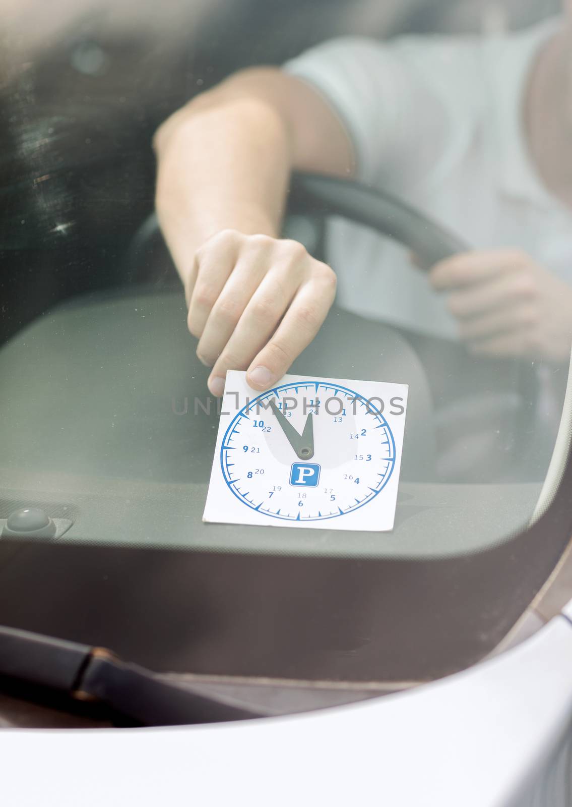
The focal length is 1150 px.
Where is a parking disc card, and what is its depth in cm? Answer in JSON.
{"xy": [307, 454], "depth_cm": 74.4}
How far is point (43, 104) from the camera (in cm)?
86.1
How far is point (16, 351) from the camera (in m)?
0.827
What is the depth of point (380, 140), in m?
0.901
